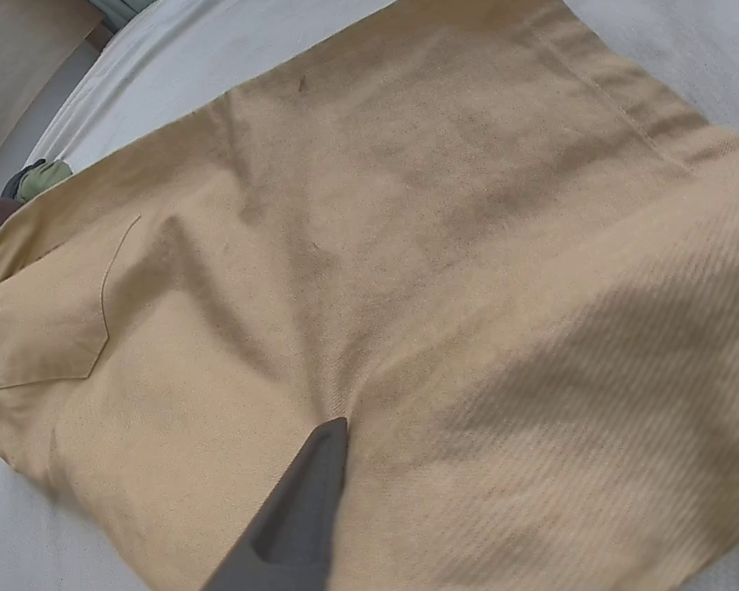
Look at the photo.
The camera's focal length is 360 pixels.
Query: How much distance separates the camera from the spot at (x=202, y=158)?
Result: Seen from the camera, the spot at (x=202, y=158) lies at a depth of 19.9 centimetres.
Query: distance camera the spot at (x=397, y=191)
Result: The spot at (x=397, y=191) has a depth from the camera of 13.6 centimetres.
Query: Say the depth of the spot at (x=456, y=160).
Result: The camera sees the spot at (x=456, y=160) at a depth of 12.8 centimetres.
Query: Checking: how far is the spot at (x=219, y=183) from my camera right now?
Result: Relative to the camera, the spot at (x=219, y=183) sits at a depth of 18.4 centimetres.
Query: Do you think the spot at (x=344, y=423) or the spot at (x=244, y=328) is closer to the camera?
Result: Of the spot at (x=344, y=423) and the spot at (x=244, y=328), the shallower in depth is the spot at (x=344, y=423).
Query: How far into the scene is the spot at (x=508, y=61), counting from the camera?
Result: Judging by eye, the spot at (x=508, y=61) is 13.2 centimetres from the camera.
